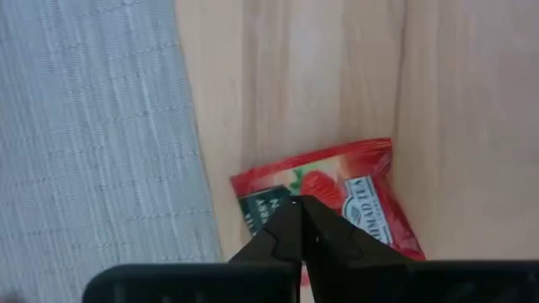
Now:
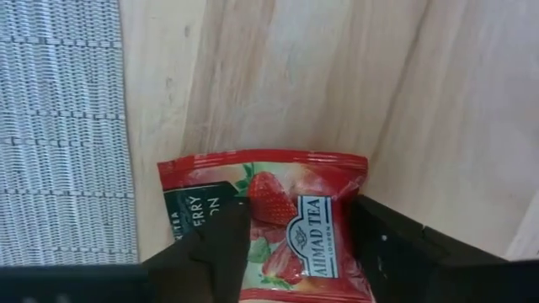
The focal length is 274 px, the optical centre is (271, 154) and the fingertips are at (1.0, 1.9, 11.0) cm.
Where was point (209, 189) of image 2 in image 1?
[269, 193]
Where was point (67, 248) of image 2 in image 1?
[172, 257]
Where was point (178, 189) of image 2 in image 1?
[248, 195]
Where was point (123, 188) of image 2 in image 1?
[205, 202]
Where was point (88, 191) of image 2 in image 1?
[182, 211]
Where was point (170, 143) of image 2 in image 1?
[234, 164]
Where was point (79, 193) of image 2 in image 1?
[176, 213]
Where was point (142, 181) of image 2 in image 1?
[218, 196]
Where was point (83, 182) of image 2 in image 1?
[178, 204]
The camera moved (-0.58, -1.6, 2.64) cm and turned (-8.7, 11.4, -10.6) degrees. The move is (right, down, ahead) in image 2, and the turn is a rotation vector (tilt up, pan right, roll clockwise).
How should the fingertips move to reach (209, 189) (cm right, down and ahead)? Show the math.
Match in image 1: (269, 193)
Lens distortion: small
With the camera's turn undone = (269, 193) rotated by (8.7, -11.4, 10.6) degrees = (211, 146)
Disparity in y = 146 - 189 = -43 px
Pixels from centre = 146 - 154 = -8 px
Depth = (focal length * move down - pixels from centre * move ahead) / disparity = (274 * (-1.6) - (-8) * 2.64) / (-43) = (-438.4 - (-21.12)) / (-43) = -417.28 / (-43) = 9.7 cm
Right of the camera = (x - centre x) * depth / focal length = (209 - 271) * 9.7 / 274 = -2.2 cm
Down from the camera = (y - centre y) * depth / focal length = (189 - 154) * 9.7 / 274 = 1.2 cm
From the fingertips = (right, down, depth) - fingertips = (-2.2, 1.2, 9.7) - (1.0, 1.9, 11.0) = (-3.2, -0.7, -1.3) cm
Between the fingers? maybe
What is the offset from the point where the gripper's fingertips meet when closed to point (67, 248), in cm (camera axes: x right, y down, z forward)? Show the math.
Match in image 1: (172, 257)
Lens distortion: small
With the camera's turn undone = (172, 257) rotated by (8.7, -11.4, 10.6) degrees = (95, 194)
Disparity in y = 194 - 248 = -54 px
Pixels from centre = 194 - 154 = 40 px
Depth = (focal length * move down - pixels from centre * move ahead) / disparity = (274 * (-1.6) - 40 * 2.64) / (-54) = (-438.4 - 105.6) / (-54) = -544 / (-54) = 10.1 cm
Right of the camera = (x - centre x) * depth / focal length = (67 - 271) * 10.1 / 274 = -7.5 cm
Down from the camera = (y - centre y) * depth / focal length = (248 - 154) * 10.1 / 274 = 3.5 cm
From the fingertips = (right, down, depth) - fingertips = (-7.5, 3.5, 10.1) - (1.0, 1.9, 11.0) = (-8.5, 1.6, -0.9) cm
Between the fingers? no
